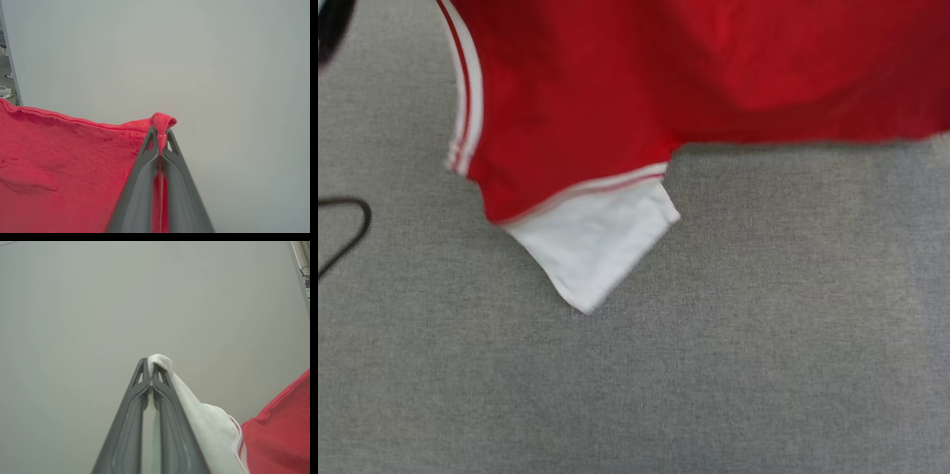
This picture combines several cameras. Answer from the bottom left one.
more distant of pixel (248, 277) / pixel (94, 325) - pixel (248, 277)
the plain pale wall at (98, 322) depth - 0.41 meters
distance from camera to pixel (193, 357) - 0.48 meters
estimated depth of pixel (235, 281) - 0.49 meters
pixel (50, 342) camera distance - 0.39 meters
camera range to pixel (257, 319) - 0.53 meters
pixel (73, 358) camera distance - 0.41 meters
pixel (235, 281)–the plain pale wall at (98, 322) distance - 0.43 meters
